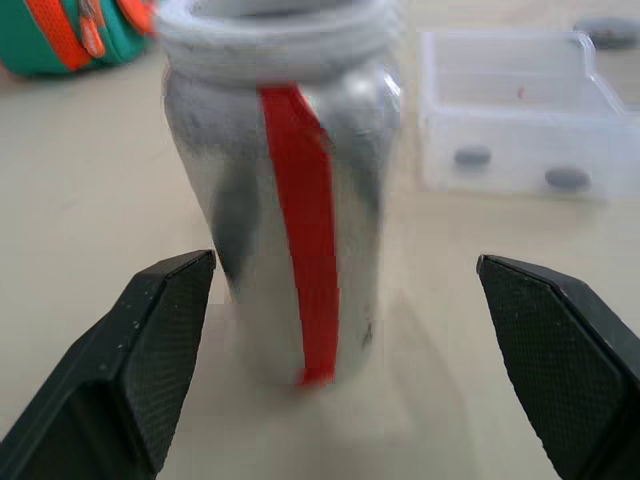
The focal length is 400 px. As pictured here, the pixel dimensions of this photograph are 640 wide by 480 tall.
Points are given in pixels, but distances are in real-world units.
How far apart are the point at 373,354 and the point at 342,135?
87 millimetres

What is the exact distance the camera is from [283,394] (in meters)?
0.12

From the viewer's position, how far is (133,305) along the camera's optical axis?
67 millimetres

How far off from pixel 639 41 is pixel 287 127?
0.40m

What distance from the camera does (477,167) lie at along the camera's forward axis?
20.5cm

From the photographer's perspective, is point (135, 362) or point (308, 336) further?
point (308, 336)

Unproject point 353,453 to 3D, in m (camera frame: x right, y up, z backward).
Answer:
(0.010, -0.060, -0.111)

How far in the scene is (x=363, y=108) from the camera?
0.07 meters

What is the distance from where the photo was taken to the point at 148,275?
0.247 feet

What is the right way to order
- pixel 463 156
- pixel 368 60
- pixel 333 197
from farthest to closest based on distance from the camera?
1. pixel 463 156
2. pixel 333 197
3. pixel 368 60

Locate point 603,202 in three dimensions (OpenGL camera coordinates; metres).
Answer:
(0.134, 0.019, -0.184)

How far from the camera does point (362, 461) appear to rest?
4.29 inches

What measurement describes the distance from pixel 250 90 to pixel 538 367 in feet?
0.24

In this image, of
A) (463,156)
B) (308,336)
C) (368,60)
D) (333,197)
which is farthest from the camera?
(463,156)

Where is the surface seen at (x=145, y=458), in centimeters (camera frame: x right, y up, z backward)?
(-2.9, -3.6, -6.4)

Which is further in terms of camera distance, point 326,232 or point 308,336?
point 308,336

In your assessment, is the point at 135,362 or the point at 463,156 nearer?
the point at 135,362

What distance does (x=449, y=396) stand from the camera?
0.399ft

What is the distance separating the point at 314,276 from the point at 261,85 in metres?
0.04

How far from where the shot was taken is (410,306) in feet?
0.48

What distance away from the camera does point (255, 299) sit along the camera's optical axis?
0.316 ft
